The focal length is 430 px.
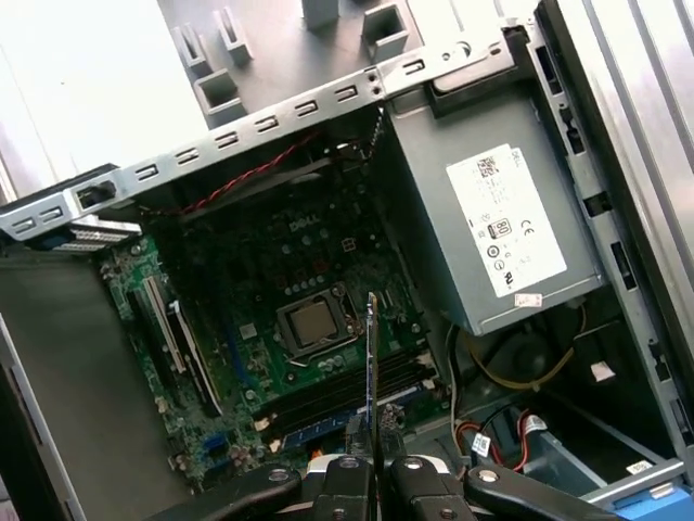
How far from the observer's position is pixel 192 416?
0.375m

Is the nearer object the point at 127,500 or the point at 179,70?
the point at 127,500

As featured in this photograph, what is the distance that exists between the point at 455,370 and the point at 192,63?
34.7 cm

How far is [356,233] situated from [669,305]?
0.228 meters

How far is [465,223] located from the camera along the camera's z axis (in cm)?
23.6

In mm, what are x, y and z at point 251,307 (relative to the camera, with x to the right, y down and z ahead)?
(-83, 36, 376)

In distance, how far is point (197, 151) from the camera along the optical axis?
21.8cm

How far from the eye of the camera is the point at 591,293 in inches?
10.98

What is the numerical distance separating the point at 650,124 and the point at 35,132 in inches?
22.11

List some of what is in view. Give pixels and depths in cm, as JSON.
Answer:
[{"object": "power supply", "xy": [493, 223], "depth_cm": 23.6}, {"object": "processor", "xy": [316, 323], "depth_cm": 37.2}]

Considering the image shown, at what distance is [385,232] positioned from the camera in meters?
0.379

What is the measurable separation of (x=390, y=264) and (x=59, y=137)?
320mm

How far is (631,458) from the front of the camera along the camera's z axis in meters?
0.258

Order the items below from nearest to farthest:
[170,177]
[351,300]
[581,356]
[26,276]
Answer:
1. [170,177]
2. [581,356]
3. [26,276]
4. [351,300]

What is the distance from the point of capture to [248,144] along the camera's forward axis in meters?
0.219

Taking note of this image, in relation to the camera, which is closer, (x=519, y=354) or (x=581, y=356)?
(x=581, y=356)

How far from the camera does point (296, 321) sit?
37.2 centimetres

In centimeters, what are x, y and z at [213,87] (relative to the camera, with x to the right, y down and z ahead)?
(-10.9, -14.8, 35.3)
